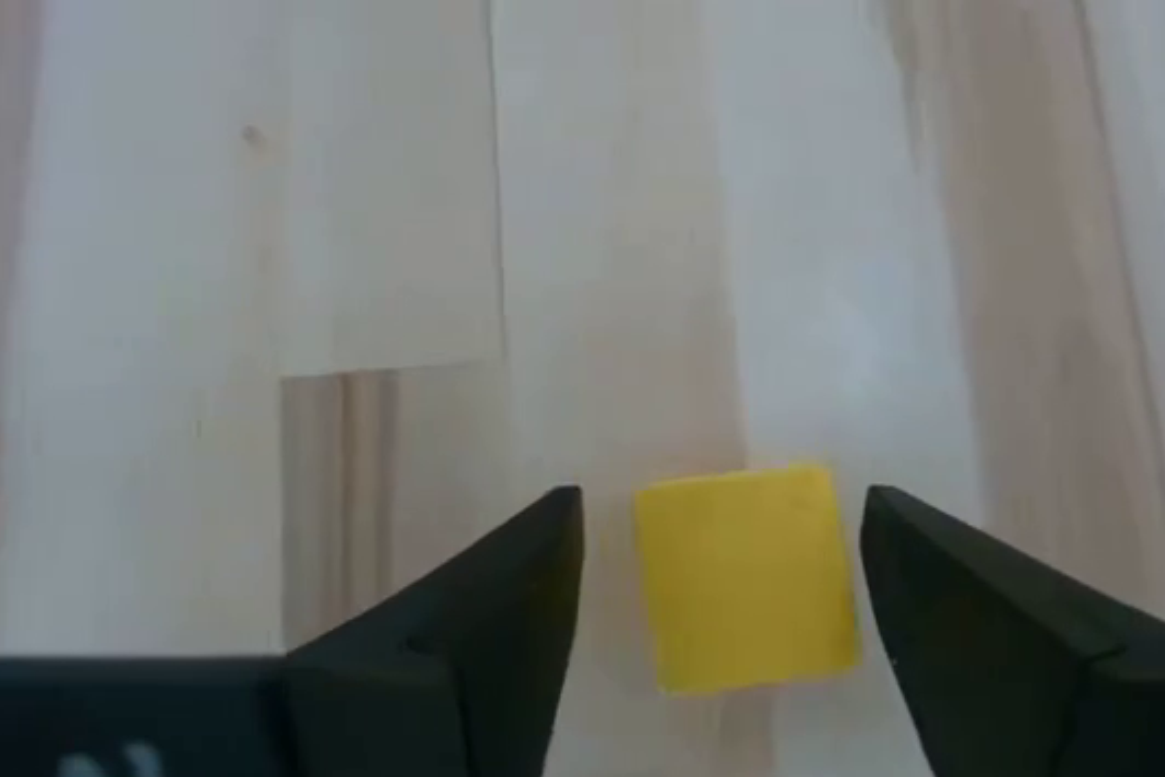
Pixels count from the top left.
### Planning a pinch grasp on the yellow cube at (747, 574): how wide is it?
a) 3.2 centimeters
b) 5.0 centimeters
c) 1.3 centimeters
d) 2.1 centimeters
a)

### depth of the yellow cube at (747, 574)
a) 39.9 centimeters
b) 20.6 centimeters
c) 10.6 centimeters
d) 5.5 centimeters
c)

